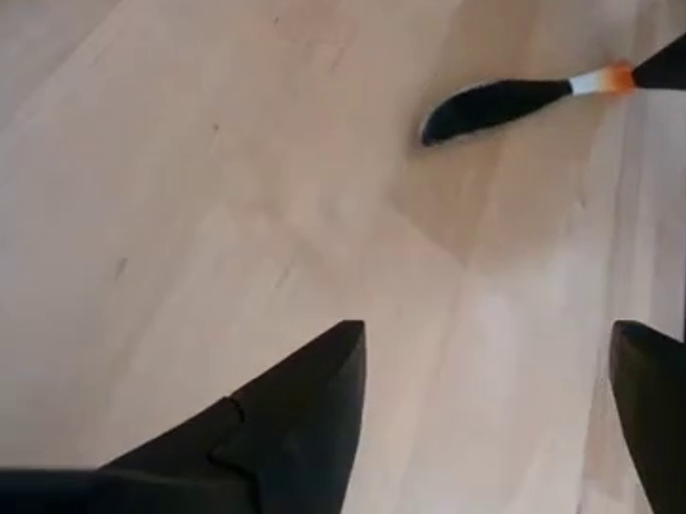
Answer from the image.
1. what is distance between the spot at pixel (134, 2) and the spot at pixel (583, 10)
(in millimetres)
298mm
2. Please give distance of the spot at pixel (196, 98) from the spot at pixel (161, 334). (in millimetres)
66mm
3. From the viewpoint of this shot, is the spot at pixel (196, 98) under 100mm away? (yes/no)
No
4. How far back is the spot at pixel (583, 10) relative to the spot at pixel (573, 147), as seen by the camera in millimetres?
51mm
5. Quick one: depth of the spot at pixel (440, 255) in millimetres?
224mm
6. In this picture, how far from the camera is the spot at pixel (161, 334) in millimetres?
151mm
